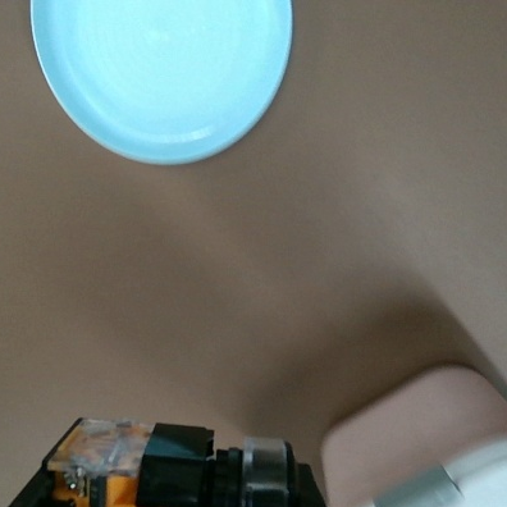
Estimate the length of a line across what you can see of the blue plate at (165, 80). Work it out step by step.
Physical span ≈ 17.1 cm
Edge pixels: (49, 81), (279, 81)
Span in pixels = 279 - 49 = 230 px
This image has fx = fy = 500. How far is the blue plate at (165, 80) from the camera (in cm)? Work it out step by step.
Depth = focal length × physical span / span in pixels = 500 × 17.1 / 230 = 37.2 cm
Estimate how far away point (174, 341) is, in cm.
49.8
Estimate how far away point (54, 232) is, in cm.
44.1
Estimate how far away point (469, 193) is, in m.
0.42
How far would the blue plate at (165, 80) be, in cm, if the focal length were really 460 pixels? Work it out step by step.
Depth = focal length × physical span / span in pixels = 460 × 17.1 / 230 = 34.2 cm
